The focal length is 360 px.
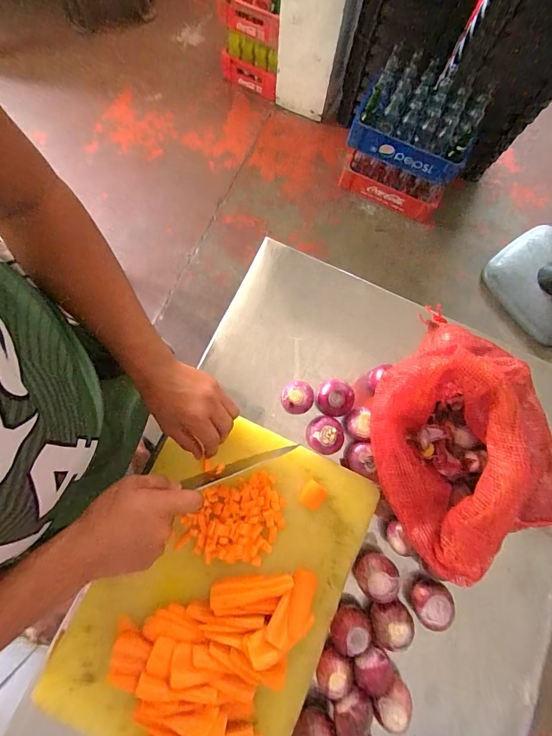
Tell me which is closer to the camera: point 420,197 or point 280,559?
point 280,559

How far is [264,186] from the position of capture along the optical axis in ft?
4.762

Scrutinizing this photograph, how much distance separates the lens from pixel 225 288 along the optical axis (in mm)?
1370

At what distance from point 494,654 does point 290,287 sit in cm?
57.7

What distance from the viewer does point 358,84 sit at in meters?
1.318

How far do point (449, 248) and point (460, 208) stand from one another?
0.176 metres

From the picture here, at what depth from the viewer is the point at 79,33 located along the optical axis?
4.855 feet

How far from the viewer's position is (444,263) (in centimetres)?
142.1

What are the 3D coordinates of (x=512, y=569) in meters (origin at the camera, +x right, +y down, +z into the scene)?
(0.324, 0.270, 0.527)

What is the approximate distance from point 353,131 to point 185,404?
1.180m

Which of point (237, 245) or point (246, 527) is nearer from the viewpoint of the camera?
point (246, 527)

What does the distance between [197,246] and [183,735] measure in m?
1.294

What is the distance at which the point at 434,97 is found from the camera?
3.321 ft

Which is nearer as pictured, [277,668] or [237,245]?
[277,668]

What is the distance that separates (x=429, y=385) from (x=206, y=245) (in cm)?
118.3

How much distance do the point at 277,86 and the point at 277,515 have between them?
5.269ft

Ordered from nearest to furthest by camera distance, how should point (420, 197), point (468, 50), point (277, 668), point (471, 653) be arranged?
point (277, 668) < point (471, 653) < point (468, 50) < point (420, 197)

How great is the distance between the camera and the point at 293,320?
0.582 m

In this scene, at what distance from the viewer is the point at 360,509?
1.680ft

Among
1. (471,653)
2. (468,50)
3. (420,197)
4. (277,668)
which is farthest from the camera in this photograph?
(420,197)

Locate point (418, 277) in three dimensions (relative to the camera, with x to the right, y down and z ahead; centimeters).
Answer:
(60.2, -39.6, 148.9)

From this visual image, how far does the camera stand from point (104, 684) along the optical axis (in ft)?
1.580

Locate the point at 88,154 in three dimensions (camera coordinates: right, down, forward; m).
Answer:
(-0.775, -0.893, 1.414)
